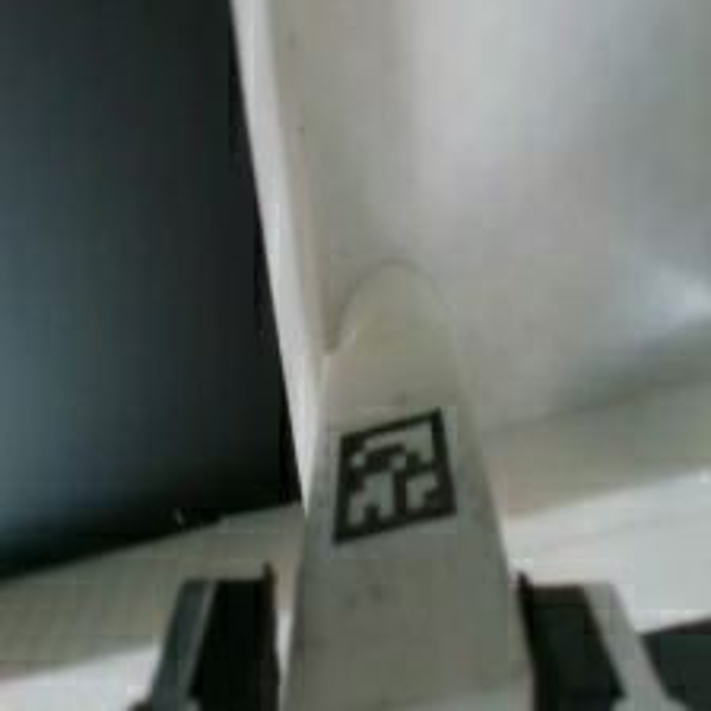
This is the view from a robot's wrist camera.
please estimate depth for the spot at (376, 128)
132 mm
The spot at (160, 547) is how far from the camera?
162 mm
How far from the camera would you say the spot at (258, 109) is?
108 mm
